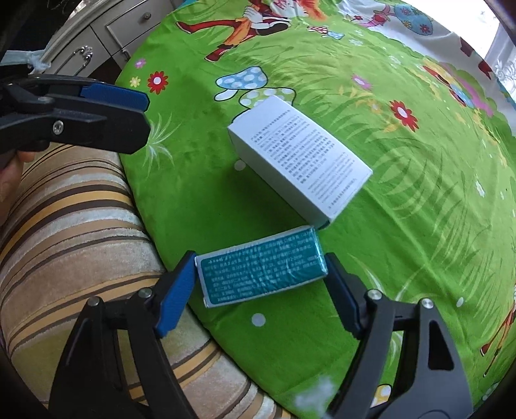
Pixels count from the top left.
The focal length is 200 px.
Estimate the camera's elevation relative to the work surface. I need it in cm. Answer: Approx. 13.2cm
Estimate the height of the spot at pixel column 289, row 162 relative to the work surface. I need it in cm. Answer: Approx. 3.7cm
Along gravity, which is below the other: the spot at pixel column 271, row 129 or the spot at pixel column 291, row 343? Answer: The spot at pixel column 291, row 343
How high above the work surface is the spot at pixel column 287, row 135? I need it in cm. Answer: Approx. 3.7cm
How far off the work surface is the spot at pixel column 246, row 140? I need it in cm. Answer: Approx. 3.8cm
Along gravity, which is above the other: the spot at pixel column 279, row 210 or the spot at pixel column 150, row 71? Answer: The spot at pixel column 150, row 71
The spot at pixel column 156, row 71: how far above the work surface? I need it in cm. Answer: Approx. 1.7cm
